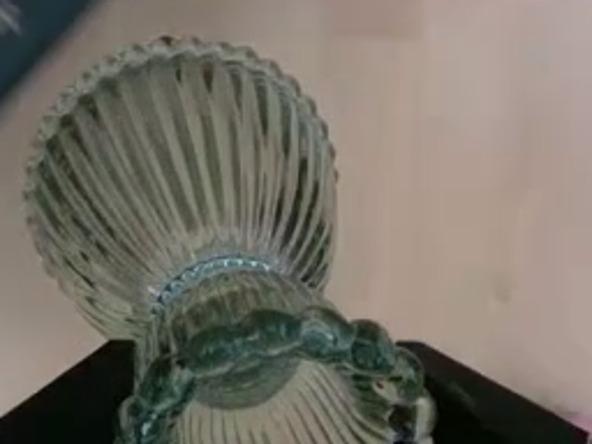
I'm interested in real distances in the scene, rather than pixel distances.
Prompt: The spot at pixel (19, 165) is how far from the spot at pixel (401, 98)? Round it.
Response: Estimated: 17cm.

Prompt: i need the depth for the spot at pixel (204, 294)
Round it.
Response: Maybe 10cm.

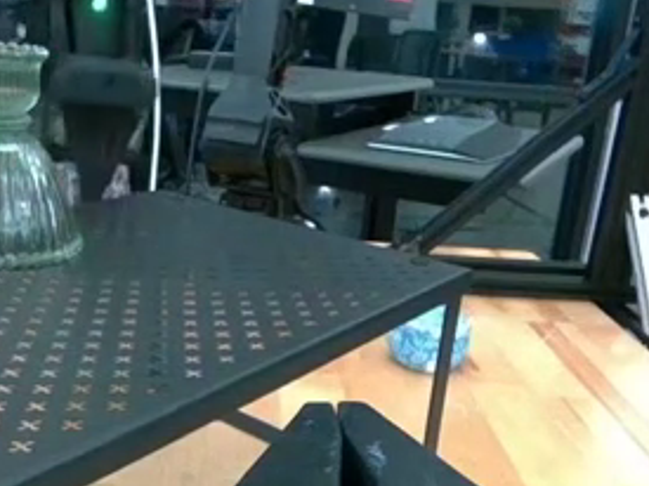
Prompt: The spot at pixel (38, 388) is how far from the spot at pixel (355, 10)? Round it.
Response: Estimated: 127cm.

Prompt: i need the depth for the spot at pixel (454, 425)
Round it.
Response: Maybe 51cm.

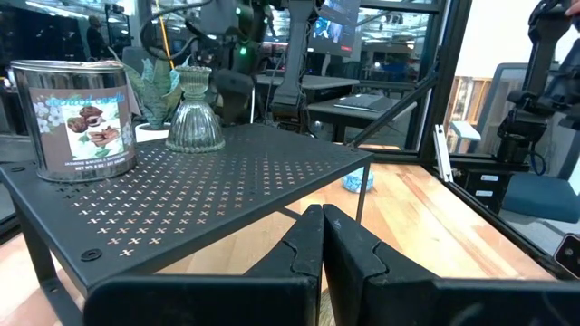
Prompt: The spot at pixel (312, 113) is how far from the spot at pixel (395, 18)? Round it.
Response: Estimated: 268cm.

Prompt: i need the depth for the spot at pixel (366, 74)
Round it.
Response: Maybe 332cm.

